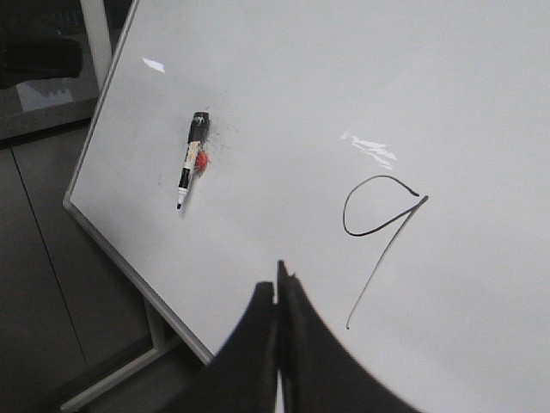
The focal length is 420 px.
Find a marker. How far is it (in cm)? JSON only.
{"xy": [199, 124], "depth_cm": 58.9}
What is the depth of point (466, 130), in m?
0.384
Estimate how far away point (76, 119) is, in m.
0.884
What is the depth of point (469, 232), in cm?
37.3
